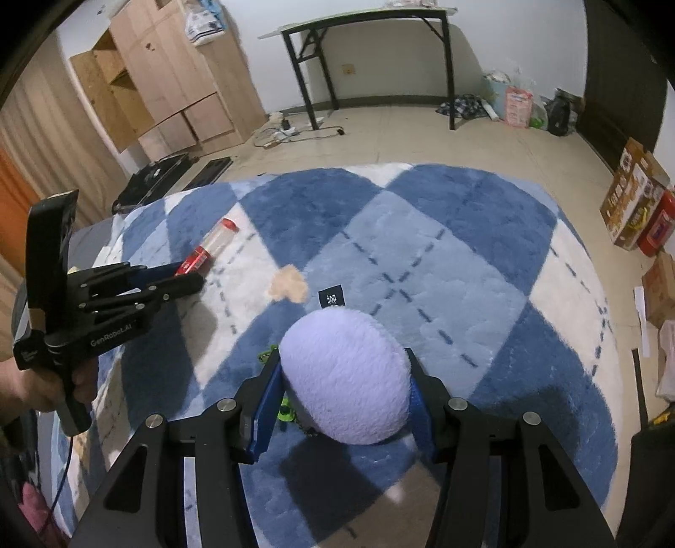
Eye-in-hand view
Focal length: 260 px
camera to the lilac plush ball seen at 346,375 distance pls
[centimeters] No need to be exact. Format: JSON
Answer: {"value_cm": 9}
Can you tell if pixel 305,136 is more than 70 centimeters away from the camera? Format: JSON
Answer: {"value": true}
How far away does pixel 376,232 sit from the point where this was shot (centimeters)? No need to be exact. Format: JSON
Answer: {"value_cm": 18}
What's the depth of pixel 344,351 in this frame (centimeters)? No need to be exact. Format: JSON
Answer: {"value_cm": 10}
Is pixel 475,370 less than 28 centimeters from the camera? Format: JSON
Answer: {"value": true}
